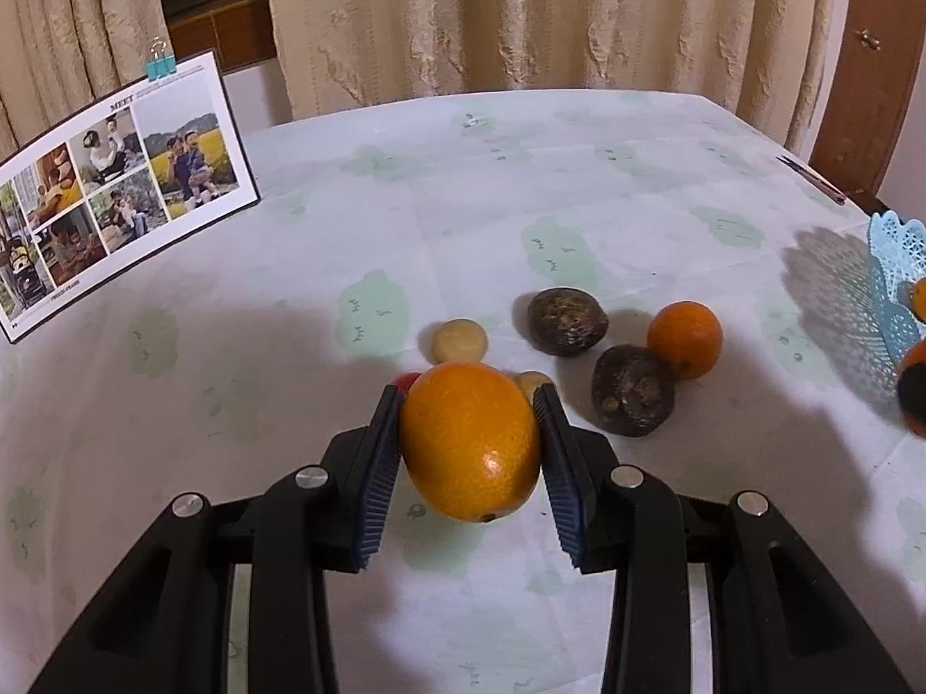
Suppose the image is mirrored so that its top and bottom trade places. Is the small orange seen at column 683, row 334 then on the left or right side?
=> Right.
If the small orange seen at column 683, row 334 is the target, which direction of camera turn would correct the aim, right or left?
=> Right.
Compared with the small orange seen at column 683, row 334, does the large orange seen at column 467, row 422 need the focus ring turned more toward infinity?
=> No.
